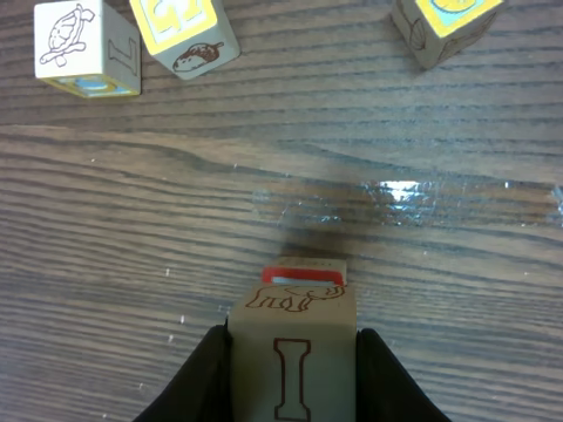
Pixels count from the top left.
Input: Could you tell me the side and height adjustment to line the gripper up with the pale wooden cube near x=185, y=28? No need to be exact.
Output: Lining the jaws up with the pale wooden cube near x=185, y=28 requires a translation of 46 mm left and 74 mm up.
Input: Would the pale wooden cube near x=185, y=28 remain out ahead of the end effector after it moves 200 mm forward? (Y/N)
Output: N.
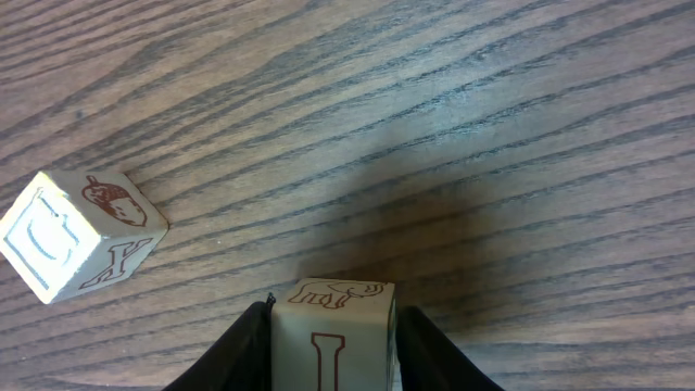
Input: Could you tell me the side and height adjustment to line the gripper up with the pale wooden cube near x=83, y=227? No need to be exact.
Output: Lining the jaws up with the pale wooden cube near x=83, y=227 requires a translation of 75 mm left and 20 mm up.
